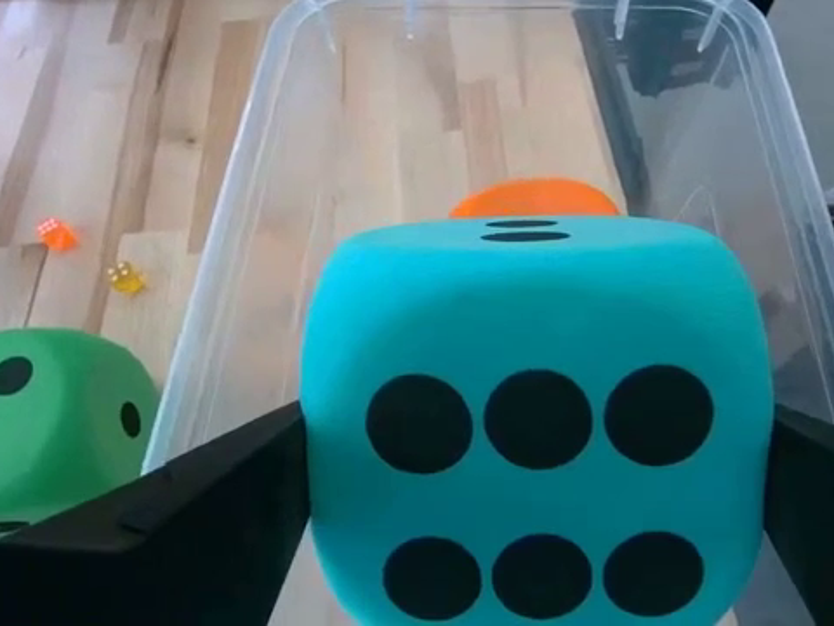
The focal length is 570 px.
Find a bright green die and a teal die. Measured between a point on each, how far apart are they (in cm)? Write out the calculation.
Bright green die: at (37, 393), depth ≈ 22.1 cm
Teal die: at (539, 397), depth ≈ 8.6 cm
Difference in the image plane ≈ 18.6 cm
Depth difference = 22.1 − 8.6 = 13.5 cm
Straight-line distance = √(difference in the image plane² + depth difference²) = √(18.6² + 13.5²) = 23.0 cm
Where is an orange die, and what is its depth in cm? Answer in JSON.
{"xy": [52, 232], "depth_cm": 34.0}
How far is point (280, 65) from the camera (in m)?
0.203
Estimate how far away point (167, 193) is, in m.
0.364
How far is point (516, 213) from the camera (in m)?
0.248
